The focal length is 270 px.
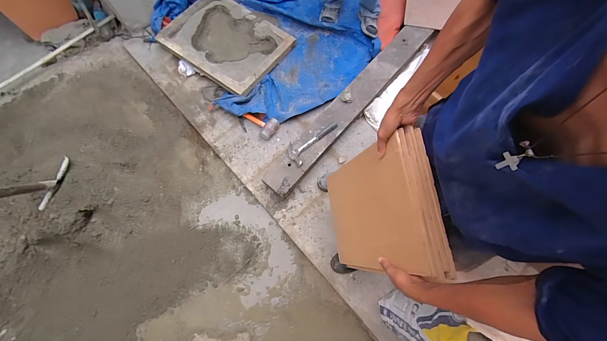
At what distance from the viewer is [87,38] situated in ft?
5.41

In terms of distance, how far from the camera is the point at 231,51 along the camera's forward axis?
5.081 ft

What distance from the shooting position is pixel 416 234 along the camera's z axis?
0.54 m

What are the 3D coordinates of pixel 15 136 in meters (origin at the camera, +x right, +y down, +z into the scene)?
(-1.580, -0.187, 1.488)

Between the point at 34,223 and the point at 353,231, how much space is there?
1324 mm

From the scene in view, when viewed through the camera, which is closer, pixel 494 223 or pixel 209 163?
pixel 494 223

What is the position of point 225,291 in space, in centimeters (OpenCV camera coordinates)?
(-35.4, 55.4, 123.8)

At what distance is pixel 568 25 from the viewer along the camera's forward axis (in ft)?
0.65

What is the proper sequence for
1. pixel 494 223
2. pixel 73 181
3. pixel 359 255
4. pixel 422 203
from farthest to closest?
pixel 73 181 → pixel 359 255 → pixel 422 203 → pixel 494 223

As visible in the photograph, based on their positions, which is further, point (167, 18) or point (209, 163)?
point (167, 18)

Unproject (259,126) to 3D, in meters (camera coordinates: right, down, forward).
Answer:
(-0.233, -0.237, 1.449)

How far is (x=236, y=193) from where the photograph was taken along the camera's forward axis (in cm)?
137.7

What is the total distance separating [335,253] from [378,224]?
64.5cm

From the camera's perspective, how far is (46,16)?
1573 mm

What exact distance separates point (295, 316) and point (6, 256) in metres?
1.31

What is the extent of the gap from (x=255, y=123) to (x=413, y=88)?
1052 millimetres

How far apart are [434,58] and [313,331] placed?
1168 mm

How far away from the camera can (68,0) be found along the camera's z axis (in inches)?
62.14

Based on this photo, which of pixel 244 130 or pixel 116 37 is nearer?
pixel 244 130

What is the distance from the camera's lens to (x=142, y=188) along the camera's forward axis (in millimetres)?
1309

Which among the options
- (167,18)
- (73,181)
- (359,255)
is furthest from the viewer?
(167,18)

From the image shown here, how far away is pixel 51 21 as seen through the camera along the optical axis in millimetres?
1605

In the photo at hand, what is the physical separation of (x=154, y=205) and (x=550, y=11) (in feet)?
4.75
